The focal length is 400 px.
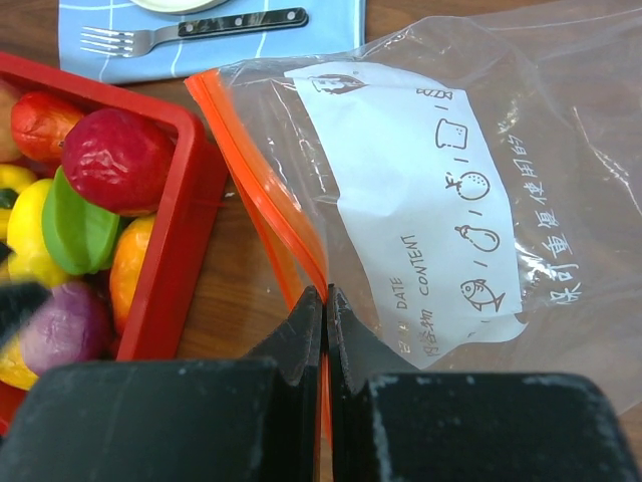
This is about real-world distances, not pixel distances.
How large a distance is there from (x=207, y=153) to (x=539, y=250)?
23.0cm

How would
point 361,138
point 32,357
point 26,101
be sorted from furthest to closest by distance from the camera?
point 26,101 → point 32,357 → point 361,138

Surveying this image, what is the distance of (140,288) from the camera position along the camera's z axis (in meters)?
0.270

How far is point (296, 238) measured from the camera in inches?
4.84

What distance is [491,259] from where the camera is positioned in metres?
0.223

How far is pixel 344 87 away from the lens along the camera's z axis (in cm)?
21.2

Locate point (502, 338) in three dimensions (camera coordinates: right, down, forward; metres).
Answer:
(0.111, 0.059, 0.252)

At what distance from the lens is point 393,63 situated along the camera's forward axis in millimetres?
280

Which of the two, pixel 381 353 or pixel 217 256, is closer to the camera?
pixel 381 353

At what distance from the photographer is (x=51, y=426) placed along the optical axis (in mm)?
30

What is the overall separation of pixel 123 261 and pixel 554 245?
0.304 meters

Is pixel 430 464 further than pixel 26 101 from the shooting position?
No

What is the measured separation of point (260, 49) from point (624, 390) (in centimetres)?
35.6

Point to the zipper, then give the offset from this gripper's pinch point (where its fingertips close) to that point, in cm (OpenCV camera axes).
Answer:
(255, 190), offset (-2.2, -3.6, -2.4)

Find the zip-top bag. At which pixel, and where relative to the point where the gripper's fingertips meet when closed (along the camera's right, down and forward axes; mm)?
(523, 151), offset (129, -81, 107)

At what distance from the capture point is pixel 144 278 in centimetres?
26.9

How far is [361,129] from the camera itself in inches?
8.13

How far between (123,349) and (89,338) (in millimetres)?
42

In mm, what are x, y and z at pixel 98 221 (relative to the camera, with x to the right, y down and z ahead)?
(-177, -20, 301)
